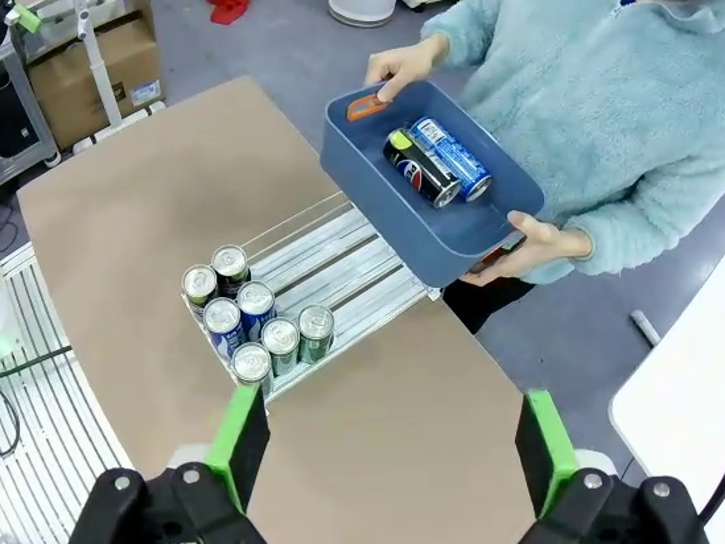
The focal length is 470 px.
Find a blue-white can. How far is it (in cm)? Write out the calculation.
Location: (431, 136)
Edge pixels: (421, 119), (482, 193)
Size in the image = sqrt((482 - 421)^2 + (193 - 119)^2) = 96 px
Actual size: about 13.7 cm
Depth = focal length * actual size / size in the image = 470 * 13.7 / 96 = 67.1 cm
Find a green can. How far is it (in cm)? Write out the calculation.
Location: (316, 322)
Edge pixels: (300, 334), (333, 334)
Size in the image = 333 - 300 = 33 px
Actual size: about 4.5 cm
Depth = focal length * actual size / size in the image = 470 * 4.5 / 33 = 64.1 cm
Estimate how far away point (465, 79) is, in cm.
252.4
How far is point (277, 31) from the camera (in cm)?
241.7
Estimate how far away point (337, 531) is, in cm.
63.7
